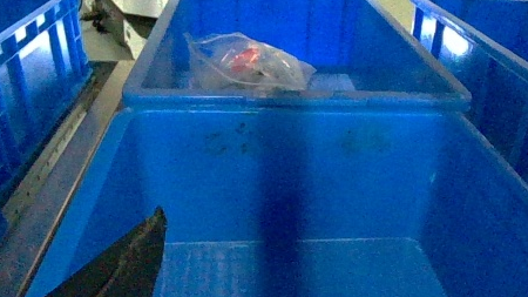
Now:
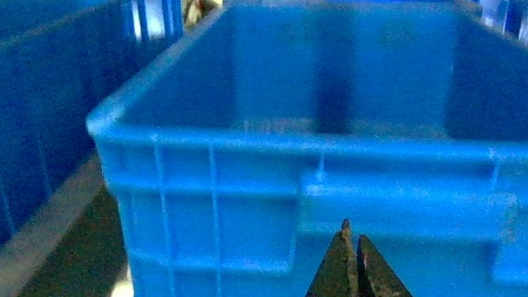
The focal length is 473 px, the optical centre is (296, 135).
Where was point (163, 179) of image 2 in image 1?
out of view
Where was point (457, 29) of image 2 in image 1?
[441, 133]
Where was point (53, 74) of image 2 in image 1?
out of view
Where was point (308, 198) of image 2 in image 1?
out of view
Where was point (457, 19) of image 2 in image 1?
[442, 121]
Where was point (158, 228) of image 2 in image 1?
out of view
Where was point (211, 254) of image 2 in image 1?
out of view
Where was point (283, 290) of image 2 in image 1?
out of view
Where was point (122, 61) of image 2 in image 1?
out of view
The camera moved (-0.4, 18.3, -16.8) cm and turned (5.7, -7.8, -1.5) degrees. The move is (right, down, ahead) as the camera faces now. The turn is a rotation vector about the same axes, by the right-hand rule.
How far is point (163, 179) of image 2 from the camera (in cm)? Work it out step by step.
Same point in image 1: out of view, so can't triangulate
Depth by eye ≈ 23.3 cm
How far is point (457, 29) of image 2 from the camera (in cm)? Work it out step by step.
Same point in image 1: (441, 133)
Lens distortion: small
Without the rotation = (441, 133) rotated by (-5.7, 7.8, 1.5) degrees = (515, 186)
Shift in y = 186 − 29 = 157 px
Pixels from centre = 186 − 135 = 51 px
Depth = (focal length × move down − pixels from centre × move ahead) / shift = (473 × 18.3 − 51 × (-16.8)) / 157 = (8655.9 − (-856.8)) / 157 = 9512.7 / 157 = 60.6 cm
